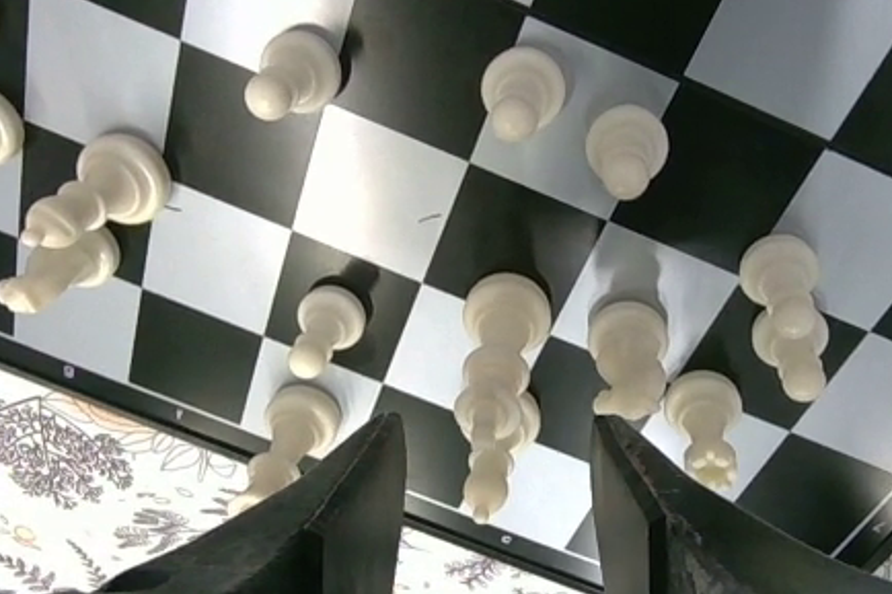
If you cut the picture in two and binned the half with the cream-white pawn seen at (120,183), which half, left or right, did you bin?
left
Suppose two copies of the cream-white pawn slid sideways at the same speed in opposite directions. Which way, right or left, is the one that exits the photo first going?
left
Would pulling the board seen at (874,91) to the right bring it closer to the centre of the photo?
no
